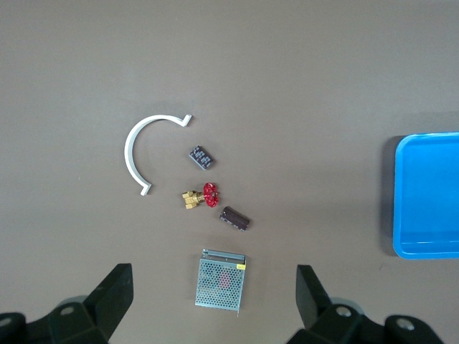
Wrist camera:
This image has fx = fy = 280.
[request] Give a pixel on a small dark component, and its distance along the optical axis in meters. Answer "none" if you can't see it.
[reply] (201, 157), 0.577 m
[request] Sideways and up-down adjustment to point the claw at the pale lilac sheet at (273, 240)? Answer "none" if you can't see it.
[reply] none
[request] Where in the image can you see a red-handled brass valve? Answer "none" if you can't see it.
[reply] (201, 197)
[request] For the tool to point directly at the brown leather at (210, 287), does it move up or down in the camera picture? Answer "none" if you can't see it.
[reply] none
[request] The brown cylindrical capacitor at (236, 218) — left of the gripper or not? (yes/no)
Answer "none" if you can't see it.
[reply] no
